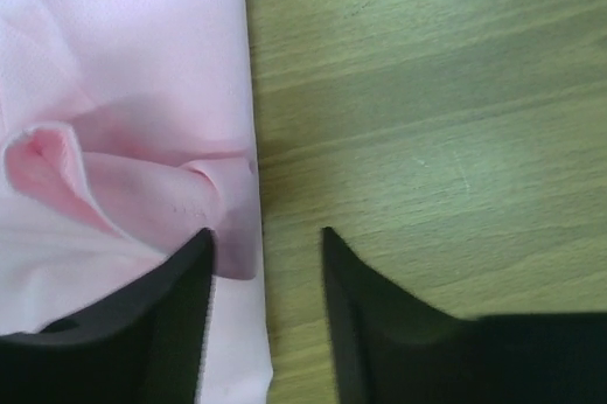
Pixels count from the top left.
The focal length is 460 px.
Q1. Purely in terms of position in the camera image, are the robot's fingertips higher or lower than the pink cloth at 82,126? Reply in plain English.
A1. In the camera image, the robot's fingertips appear lower than the pink cloth at 82,126.

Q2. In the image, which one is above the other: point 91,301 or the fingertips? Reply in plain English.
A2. In the image, the fingertips are above point 91,301.

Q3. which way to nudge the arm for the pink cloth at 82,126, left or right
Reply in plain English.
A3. Compared with the jaws, the pink cloth at 82,126 is off to the left.

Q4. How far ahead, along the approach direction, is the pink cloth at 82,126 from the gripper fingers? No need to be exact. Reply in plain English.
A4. Projected onto the approach axis, the distance from the fingertips to the pink cloth at 82,126 comes to 2 in.

